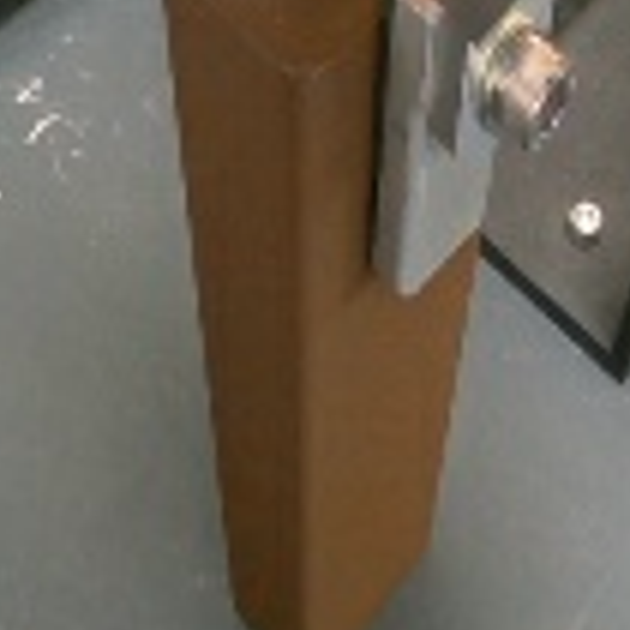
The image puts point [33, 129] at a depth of 32 centimeters.
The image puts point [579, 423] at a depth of 27 centimeters.
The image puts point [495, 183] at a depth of 30 centimeters.
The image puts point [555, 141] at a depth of 31 centimeters.
